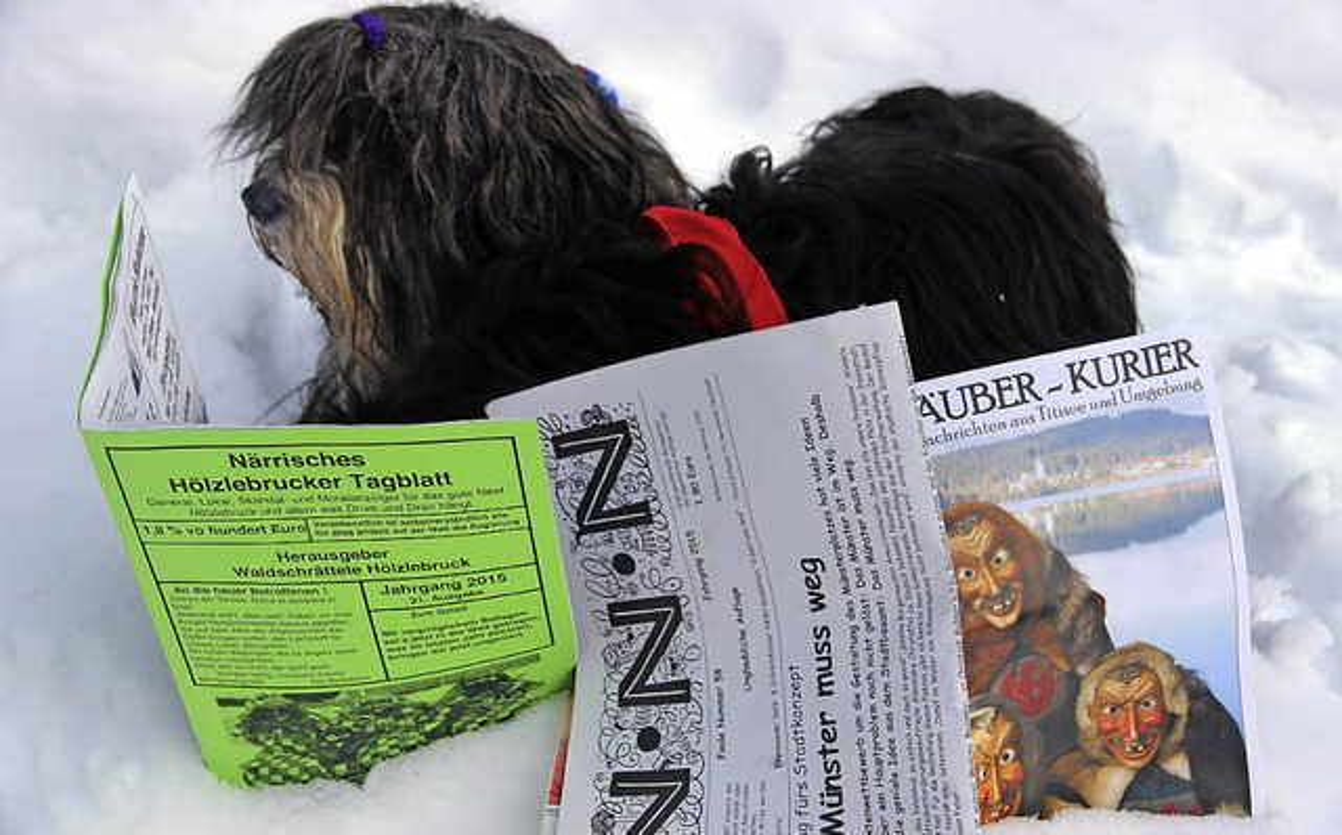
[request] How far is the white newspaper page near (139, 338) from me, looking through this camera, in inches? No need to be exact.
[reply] approximately 36 in
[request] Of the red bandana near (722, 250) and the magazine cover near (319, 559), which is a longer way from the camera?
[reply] the red bandana
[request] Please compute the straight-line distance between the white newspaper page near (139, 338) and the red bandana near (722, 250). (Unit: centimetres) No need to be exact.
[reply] approximately 29 cm
